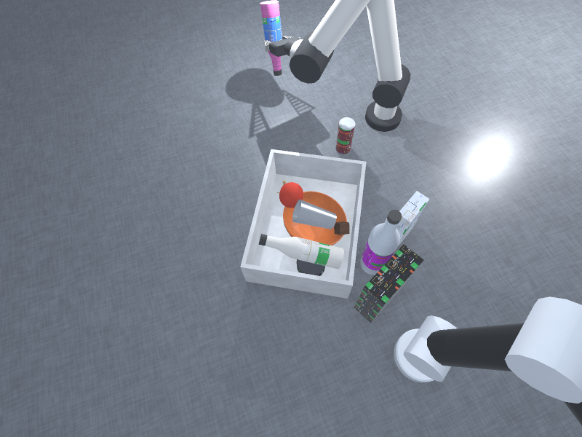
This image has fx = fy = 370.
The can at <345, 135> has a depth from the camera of 48.0 inches.
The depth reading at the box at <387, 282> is 34.9 inches.
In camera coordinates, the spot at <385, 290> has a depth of 34.6 inches.
